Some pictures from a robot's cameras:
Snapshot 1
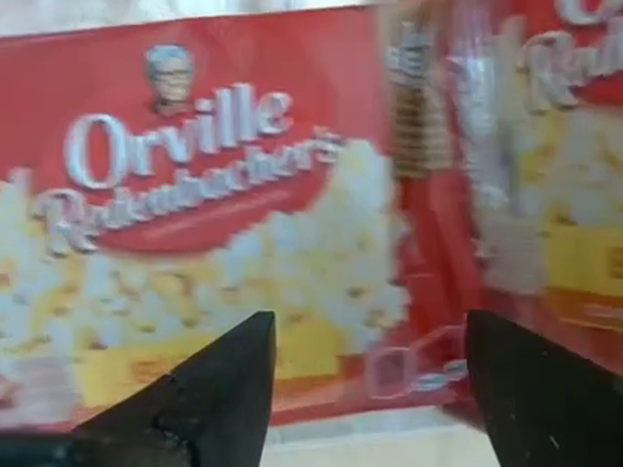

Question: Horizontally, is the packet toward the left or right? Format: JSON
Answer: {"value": "left"}

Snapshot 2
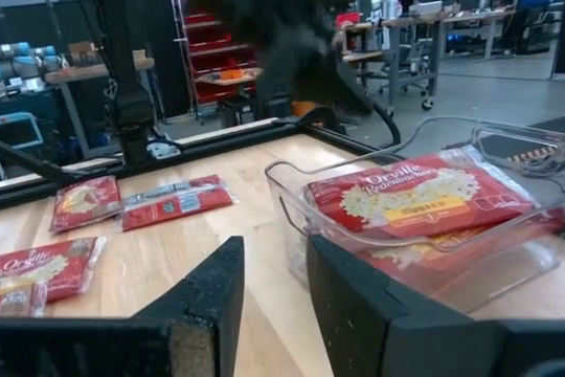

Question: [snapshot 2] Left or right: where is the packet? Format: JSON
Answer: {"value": "left"}

